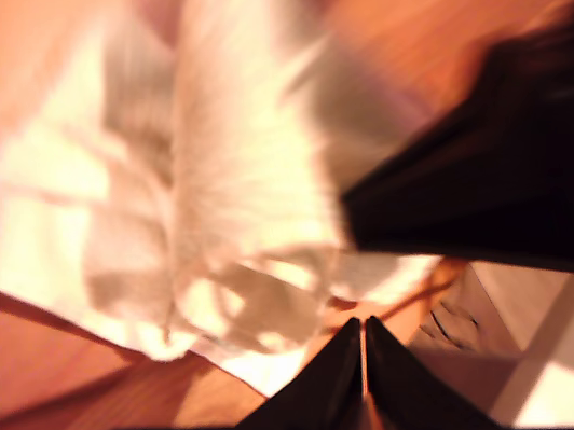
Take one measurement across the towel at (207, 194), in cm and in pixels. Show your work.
Physical size ≈ 15.3 cm
Endpoints: (72, 321), (355, 58)
Size in pixels = sqrt((355 - 72)^2 + (321 - 58)^2) = 386 px
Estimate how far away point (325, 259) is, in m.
0.208
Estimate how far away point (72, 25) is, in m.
0.150
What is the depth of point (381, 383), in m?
0.098
